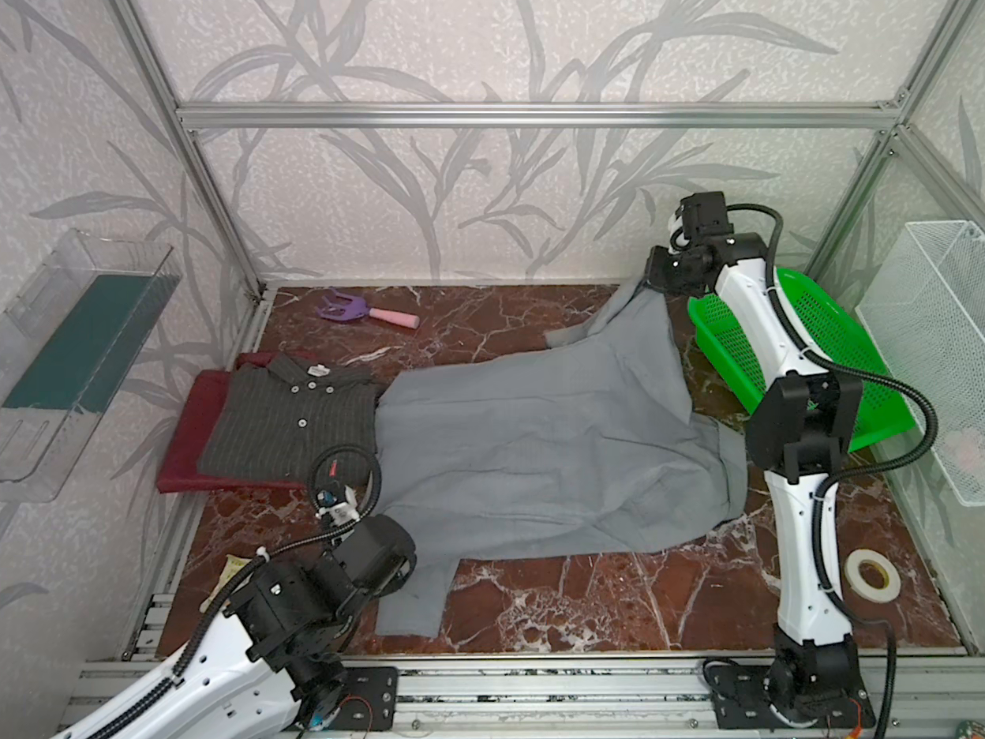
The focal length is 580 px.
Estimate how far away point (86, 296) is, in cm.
77.9
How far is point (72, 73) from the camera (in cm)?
76.8
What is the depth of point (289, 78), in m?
0.946
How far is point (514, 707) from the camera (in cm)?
75.3
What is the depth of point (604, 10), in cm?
87.2
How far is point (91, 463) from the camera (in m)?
0.808
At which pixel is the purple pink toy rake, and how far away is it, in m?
(346, 308), 1.213 m
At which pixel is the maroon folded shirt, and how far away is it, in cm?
(196, 410), 102.1 cm
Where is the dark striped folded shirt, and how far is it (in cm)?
(284, 416), 96.7 cm
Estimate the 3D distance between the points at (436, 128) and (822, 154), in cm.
70.1
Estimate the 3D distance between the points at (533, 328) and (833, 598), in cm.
68.0
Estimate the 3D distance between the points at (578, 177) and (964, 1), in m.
0.610
